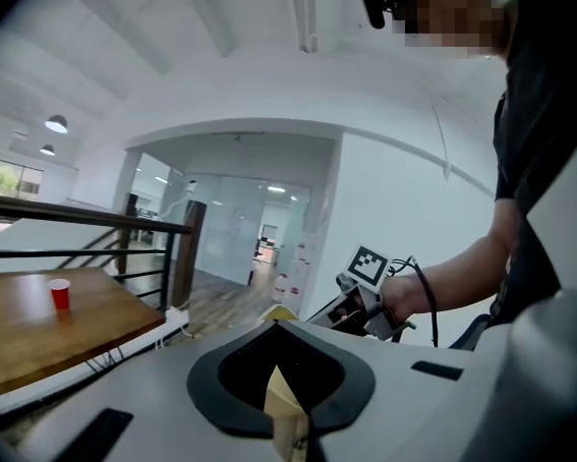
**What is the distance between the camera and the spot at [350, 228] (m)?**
The spot at [350, 228] sits about 1.131 m away.

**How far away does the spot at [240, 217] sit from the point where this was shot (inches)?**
Approximately 129.4 in.

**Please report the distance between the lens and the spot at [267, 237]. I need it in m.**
Approximately 3.583 m.

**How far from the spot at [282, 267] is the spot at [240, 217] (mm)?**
approx 1444 mm

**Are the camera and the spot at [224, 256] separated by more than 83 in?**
yes

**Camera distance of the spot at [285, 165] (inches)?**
Close to 122.7 in.

